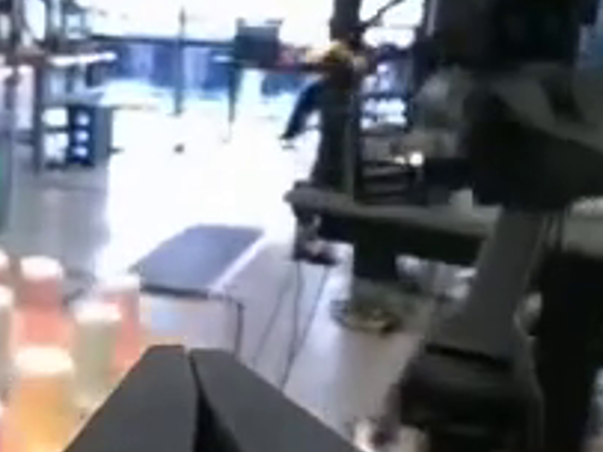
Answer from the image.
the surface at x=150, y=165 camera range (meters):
5.5
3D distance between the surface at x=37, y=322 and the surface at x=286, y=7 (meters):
5.0
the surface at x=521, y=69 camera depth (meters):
0.5
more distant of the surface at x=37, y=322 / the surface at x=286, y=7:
surface at x=286, y=7
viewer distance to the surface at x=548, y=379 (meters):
1.2
